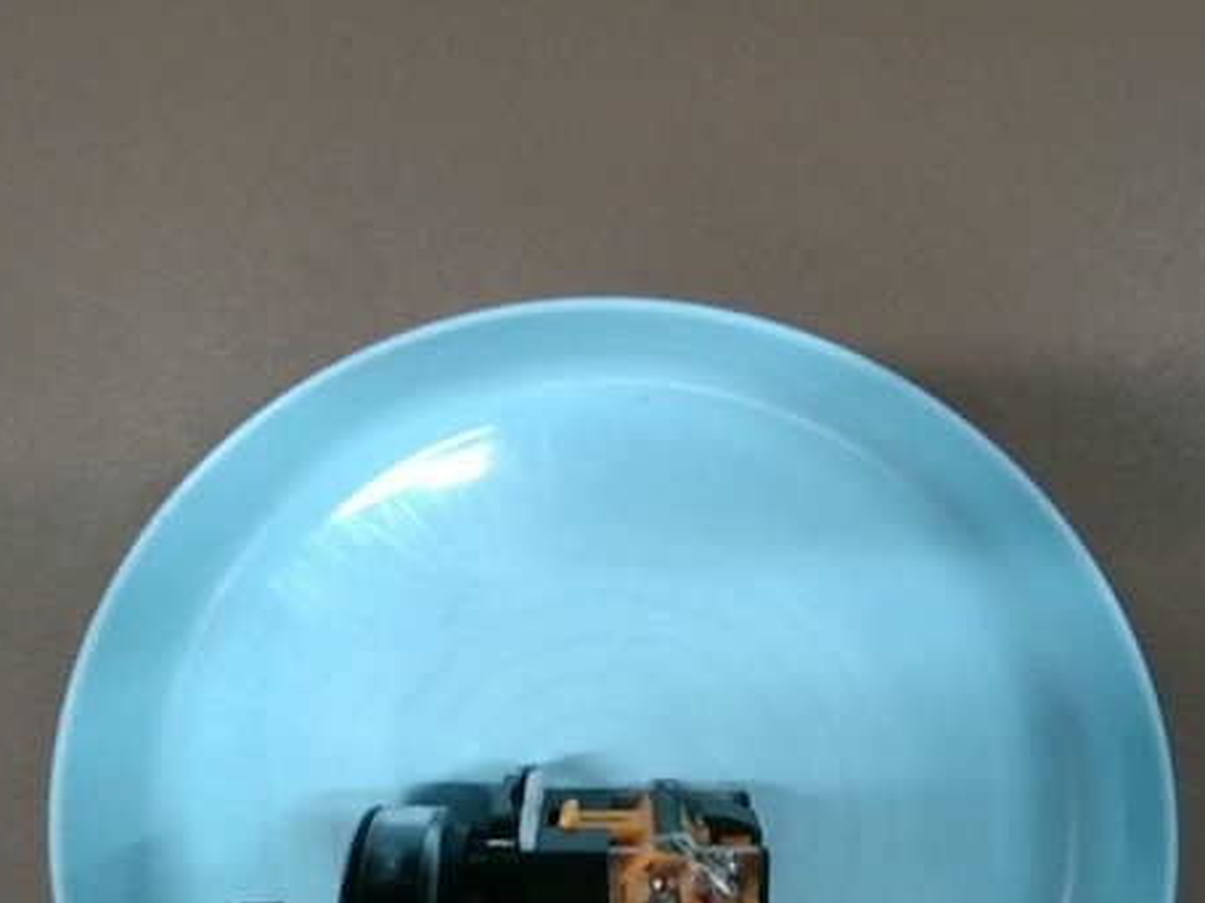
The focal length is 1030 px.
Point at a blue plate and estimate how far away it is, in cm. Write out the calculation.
Position in the image: (623, 541)
Opposite edges: (59, 750), (1163, 750)
Apparent size = 1163 − 59 = 1104 px
Physical size ≈ 17.9 cm
Depth = focal length × physical size / apparent size = 1030 × 17.9 / 1104 = 16.7 cm
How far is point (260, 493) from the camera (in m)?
0.166
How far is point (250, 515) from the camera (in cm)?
16.7
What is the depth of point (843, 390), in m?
0.162
